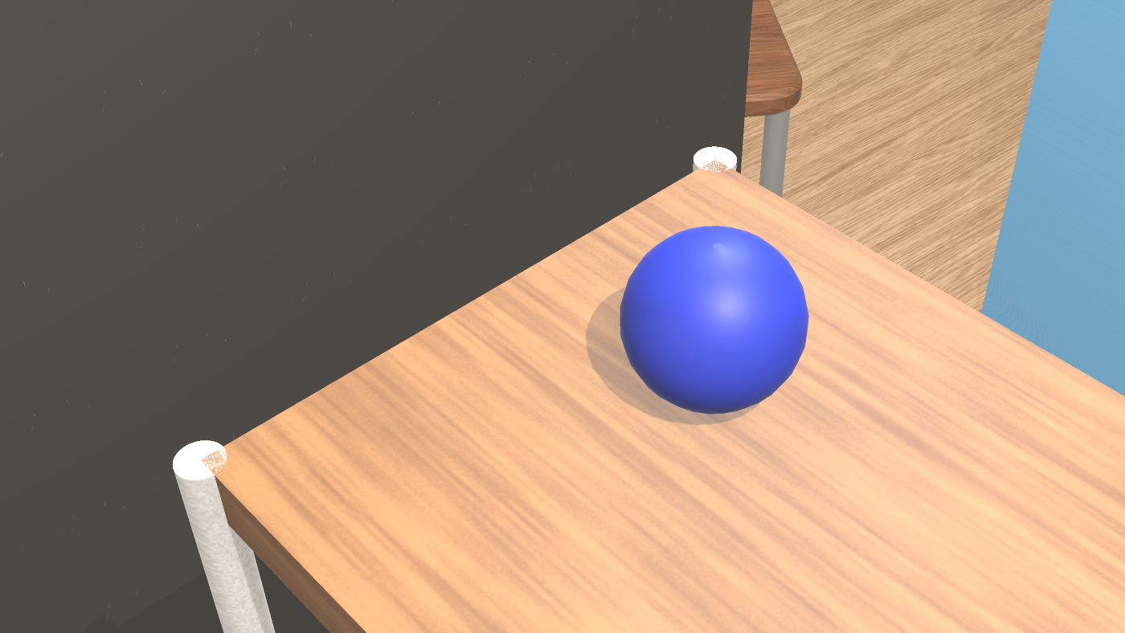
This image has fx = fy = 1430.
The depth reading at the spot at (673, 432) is 12.0 inches.
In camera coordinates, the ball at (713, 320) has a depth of 11.1 inches.
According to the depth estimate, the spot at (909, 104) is 93.2 inches from the camera.
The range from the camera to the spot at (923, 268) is 80.8 inches.
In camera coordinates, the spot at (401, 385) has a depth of 12.6 inches.
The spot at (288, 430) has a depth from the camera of 12.2 inches.
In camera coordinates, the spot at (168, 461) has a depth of 22.5 inches.
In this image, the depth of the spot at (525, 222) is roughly 24.8 inches.
